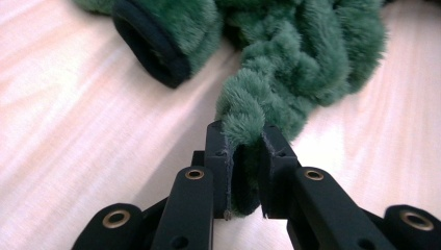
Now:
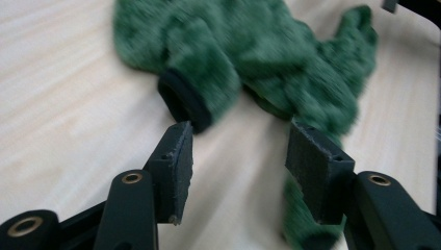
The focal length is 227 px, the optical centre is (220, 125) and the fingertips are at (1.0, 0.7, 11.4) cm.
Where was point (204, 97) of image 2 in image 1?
[173, 32]
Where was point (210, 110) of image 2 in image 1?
[185, 52]
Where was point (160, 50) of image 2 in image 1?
out of view
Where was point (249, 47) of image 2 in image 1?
out of view
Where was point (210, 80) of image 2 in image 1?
[179, 9]
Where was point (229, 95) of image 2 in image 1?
[206, 31]
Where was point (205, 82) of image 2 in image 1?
[173, 12]
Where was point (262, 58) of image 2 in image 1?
out of view
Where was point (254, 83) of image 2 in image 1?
[234, 18]
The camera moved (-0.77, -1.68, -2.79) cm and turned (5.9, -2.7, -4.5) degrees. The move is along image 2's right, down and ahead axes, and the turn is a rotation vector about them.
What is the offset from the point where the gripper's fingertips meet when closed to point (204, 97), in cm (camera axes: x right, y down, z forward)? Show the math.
Match in image 1: (173, 32)
Lens distortion: small
With the camera's turn undone = (173, 32) rotated by (-5.9, 2.7, 4.5) degrees = (192, 56)
Parallax in y = 56 − 97 = -41 px
Pixels from centre = 56 − 125 = -69 px
Depth = (focal length × move down − pixels from centre × move ahead) / parallax = (227 × (-1.68) − (-69) × (-2.79)) / (-41) = (-381.36 − 192.51) / (-41) = -573.87 / (-41) = 14.0 cm
Right of the camera = (x − centre x) × depth / focal length = (204 − 220) × 14.0 / 227 = -1.0 cm
Down from the camera = (y − centre y) × depth / focal length = (97 − 125) × 14.0 / 227 = -1.7 cm
From the fingertips = (right, down, depth) − fingertips = (-1.0, -1.7, 14.0) − (1.0, 0.7, 11.4) = (-2.0, -2.4, 2.6) cm
Would closing now pinch that exact spot? no
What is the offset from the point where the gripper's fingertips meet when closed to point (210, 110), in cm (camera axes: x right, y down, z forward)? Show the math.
Match in image 1: (185, 52)
Lens distortion: small
With the camera's turn undone = (185, 52) rotated by (-5.9, 2.7, 4.5) degrees = (201, 75)
Parallax in y = 75 − 110 = -35 px
Pixels from centre = 75 − 125 = -50 px
Depth = (focal length × move down − pixels from centre × move ahead) / parallax = (227 × (-1.68) − (-50) × (-2.79)) / (-35) = (-381.36 − 139.5) / (-35) = -520.86 / (-35) = 14.9 cm
Right of the camera = (x − centre x) × depth / focal length = (210 − 220) × 14.9 / 227 = -0.7 cm
Down from the camera = (y − centre y) × depth / focal length = (110 − 125) × 14.9 / 227 = -1.0 cm
From the fingertips = (right, down, depth) − fingertips = (-0.7, -1.0, 14.9) − (1.0, 0.7, 11.4) = (-1.7, -1.7, 3.5) cm
Would closing now pinch that exact spot? no
